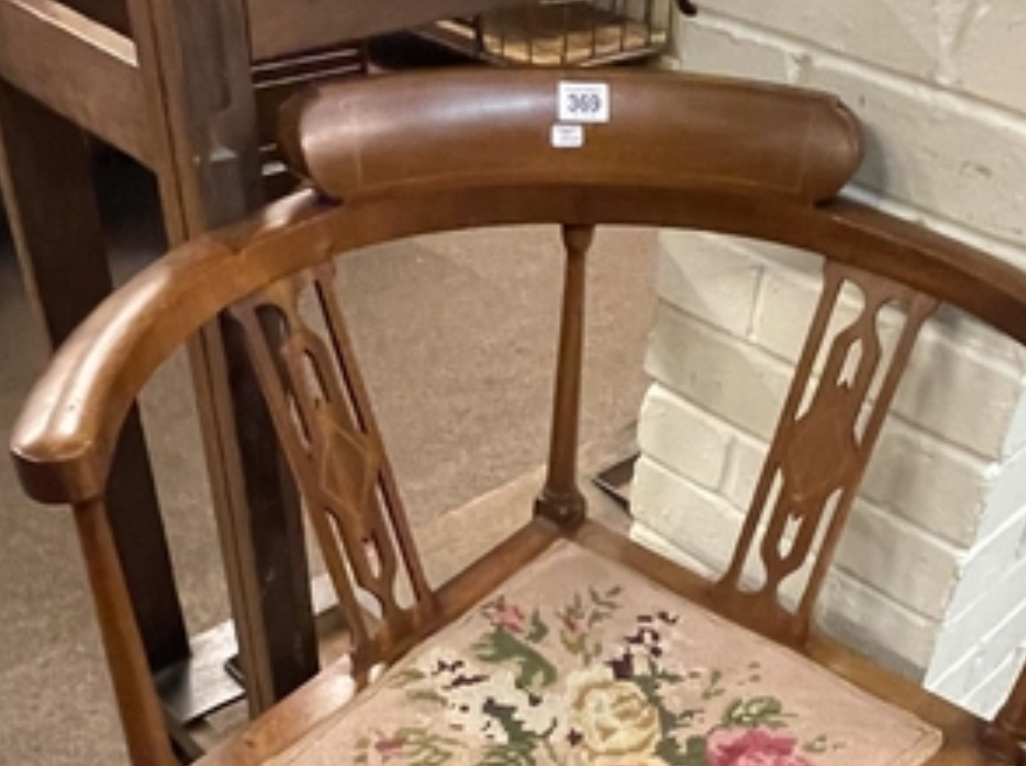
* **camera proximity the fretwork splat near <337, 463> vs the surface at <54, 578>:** The fretwork splat near <337, 463>.
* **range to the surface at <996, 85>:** 1.016 m.
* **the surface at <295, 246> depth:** 1.002 m.
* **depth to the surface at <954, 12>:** 1.016 m.
